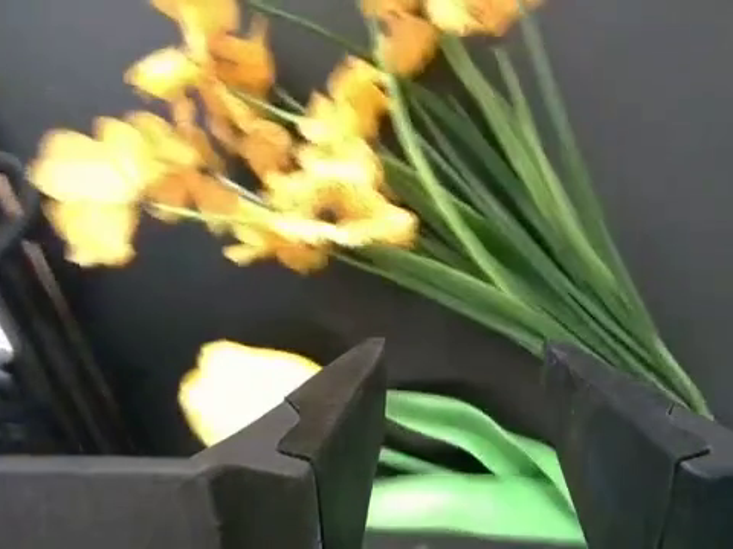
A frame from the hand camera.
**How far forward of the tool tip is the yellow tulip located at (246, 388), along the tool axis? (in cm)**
The yellow tulip located at (246, 388) is 2.5 cm ahead.

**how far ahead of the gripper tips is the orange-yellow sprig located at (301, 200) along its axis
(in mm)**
About 34 mm along the axis.

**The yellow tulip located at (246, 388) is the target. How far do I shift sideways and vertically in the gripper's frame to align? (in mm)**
Aligning the claw with the yellow tulip located at (246, 388) in the gripper frame takes 61 mm left and 22 mm down.

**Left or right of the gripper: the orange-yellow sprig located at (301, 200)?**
Left for the orange-yellow sprig located at (301, 200).

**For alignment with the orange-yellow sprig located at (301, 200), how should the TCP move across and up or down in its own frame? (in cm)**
To line the gripper up with the orange-yellow sprig located at (301, 200) in its own frame, it should move 4.3 cm left and 3.0 cm up.

